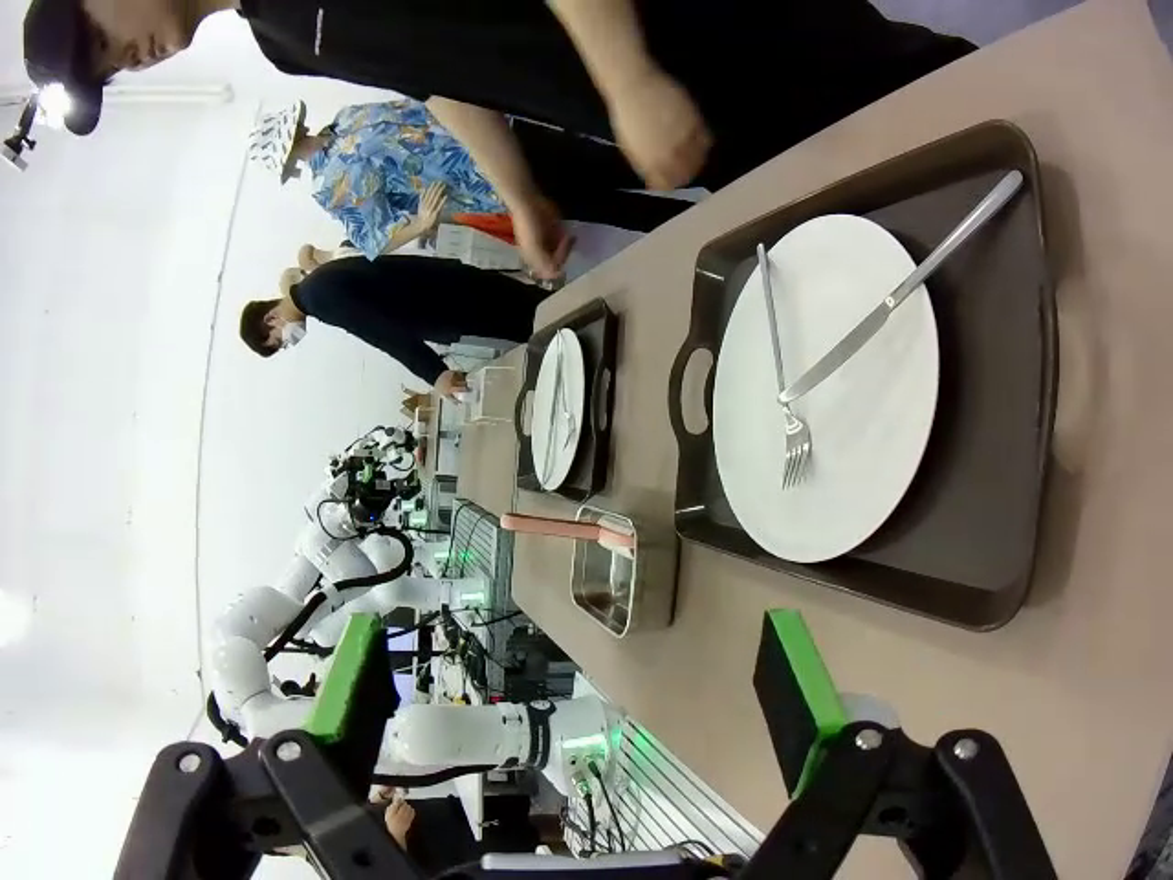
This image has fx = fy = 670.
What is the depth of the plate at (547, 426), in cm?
110.1
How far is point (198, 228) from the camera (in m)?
4.090
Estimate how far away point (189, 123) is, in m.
3.985
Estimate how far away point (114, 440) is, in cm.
390.4
